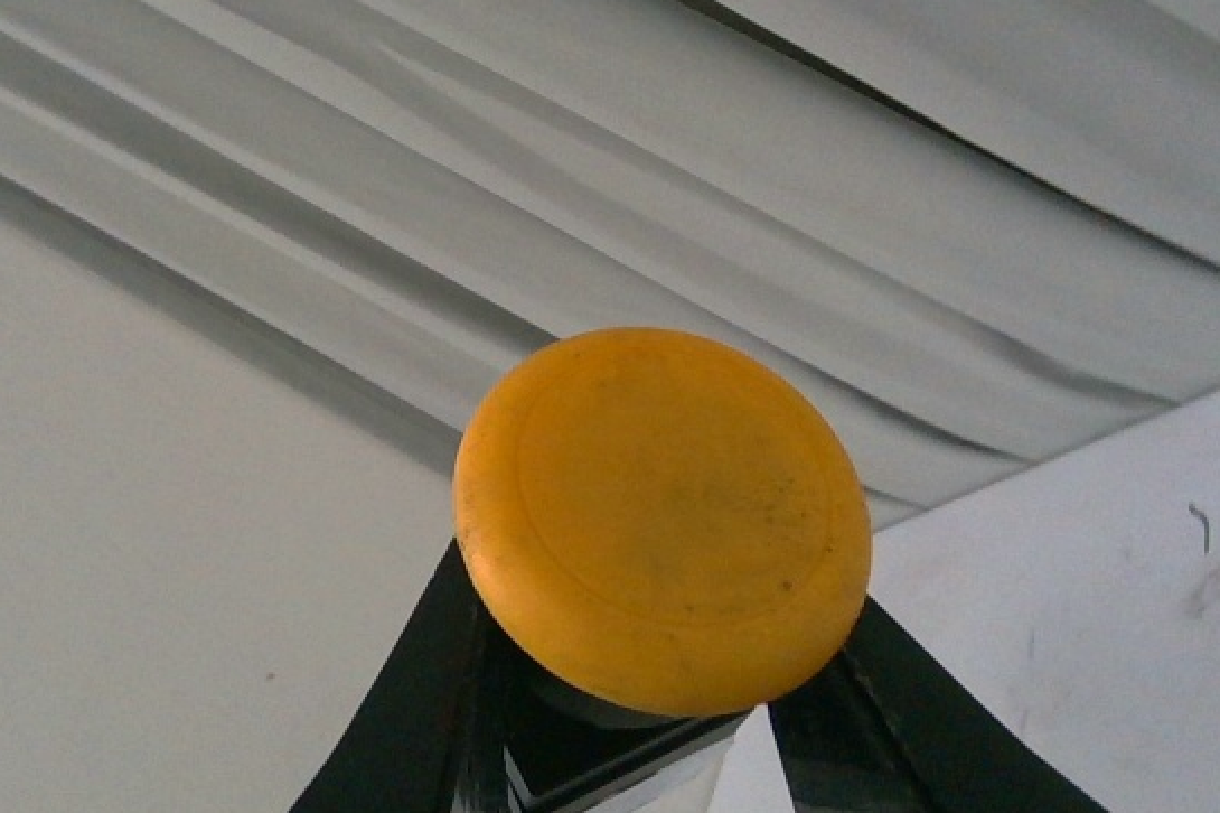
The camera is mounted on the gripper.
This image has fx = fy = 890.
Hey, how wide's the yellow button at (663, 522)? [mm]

My estimate is 35 millimeters.

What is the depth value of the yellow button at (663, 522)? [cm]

About 7.1 centimeters.

